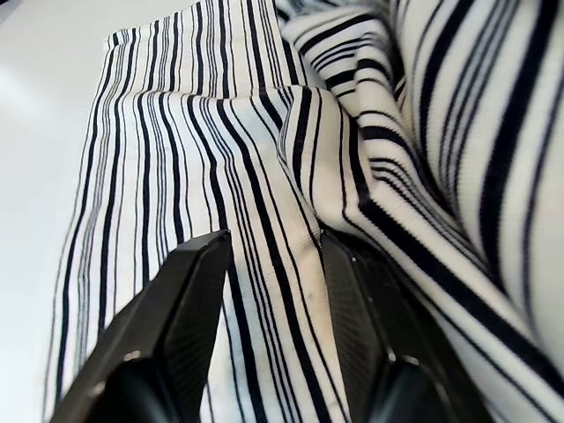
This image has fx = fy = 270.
Estimate how far from the lens the surface at (233, 85) is. No need to be exact. Reply in plain English.
Seen from the camera, the surface at (233, 85) lies at a depth of 162mm.
For the log: distance between the surface at (370, 205) and the surface at (381, 312)? No need to be exact. Reply in plain English.
Between the surface at (370, 205) and the surface at (381, 312), the distance is 31mm.
Between the surface at (381, 312) and the surface at (256, 256), which is at greater depth? Reply in plain English.
For the surface at (381, 312) versus the surface at (256, 256), the deeper object is the surface at (256, 256).
Find the depth of the surface at (370, 205). No need to be exact. Reply in plain English.
The depth of the surface at (370, 205) is 76mm.
Depth to the surface at (492, 57), please. No need to be exact. Reply in plain English.
In camera coordinates, the surface at (492, 57) has a depth of 61mm.
